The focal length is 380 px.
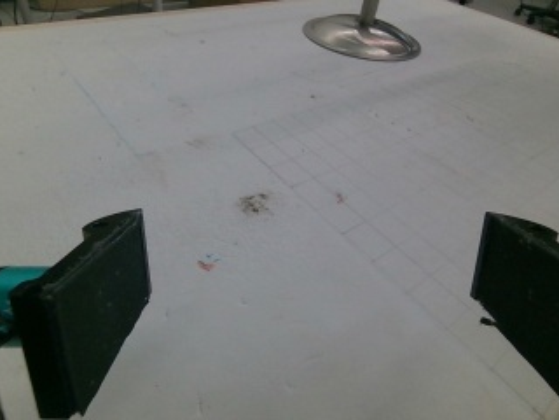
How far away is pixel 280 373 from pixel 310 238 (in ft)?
0.261

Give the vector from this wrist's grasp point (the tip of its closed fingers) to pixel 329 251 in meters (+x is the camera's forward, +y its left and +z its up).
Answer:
(0.097, -0.020, -0.015)

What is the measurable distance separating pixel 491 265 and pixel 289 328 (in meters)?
0.101

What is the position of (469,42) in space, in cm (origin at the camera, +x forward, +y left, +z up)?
(52.5, -26.1, 23.1)

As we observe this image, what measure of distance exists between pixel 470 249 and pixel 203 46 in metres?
0.329

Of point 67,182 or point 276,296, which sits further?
point 67,182

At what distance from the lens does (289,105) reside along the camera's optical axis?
1.076ft

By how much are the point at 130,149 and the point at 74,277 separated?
0.689 ft

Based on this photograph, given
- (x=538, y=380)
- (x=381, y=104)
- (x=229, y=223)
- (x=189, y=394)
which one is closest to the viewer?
(x=189, y=394)

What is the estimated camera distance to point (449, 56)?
47.1cm

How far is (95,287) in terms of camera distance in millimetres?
69

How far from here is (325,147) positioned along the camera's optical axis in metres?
0.286

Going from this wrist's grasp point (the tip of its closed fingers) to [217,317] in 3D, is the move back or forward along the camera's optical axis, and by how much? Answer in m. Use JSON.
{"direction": "forward", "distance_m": 0.058}

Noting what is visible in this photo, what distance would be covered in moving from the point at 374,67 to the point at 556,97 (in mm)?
202

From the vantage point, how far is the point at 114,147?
0.254 m

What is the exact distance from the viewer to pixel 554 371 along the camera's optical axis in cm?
7.4

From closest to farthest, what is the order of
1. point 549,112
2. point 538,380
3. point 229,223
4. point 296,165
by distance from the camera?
1. point 538,380
2. point 229,223
3. point 296,165
4. point 549,112

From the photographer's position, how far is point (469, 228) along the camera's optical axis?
23.9cm

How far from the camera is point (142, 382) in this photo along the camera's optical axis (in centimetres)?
14.7

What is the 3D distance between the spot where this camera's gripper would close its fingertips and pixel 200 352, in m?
0.081

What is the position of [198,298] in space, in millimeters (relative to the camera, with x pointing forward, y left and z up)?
(178, 38, -42)

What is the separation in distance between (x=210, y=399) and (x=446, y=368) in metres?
0.103

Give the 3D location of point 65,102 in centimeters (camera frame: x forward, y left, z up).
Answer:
(28.9, 16.6, 8.3)

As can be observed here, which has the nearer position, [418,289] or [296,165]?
[418,289]

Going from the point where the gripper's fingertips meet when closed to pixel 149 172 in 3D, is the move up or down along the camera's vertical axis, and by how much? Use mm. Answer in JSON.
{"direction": "up", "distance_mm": 31}

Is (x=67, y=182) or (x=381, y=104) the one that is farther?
(x=381, y=104)

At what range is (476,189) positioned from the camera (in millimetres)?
270
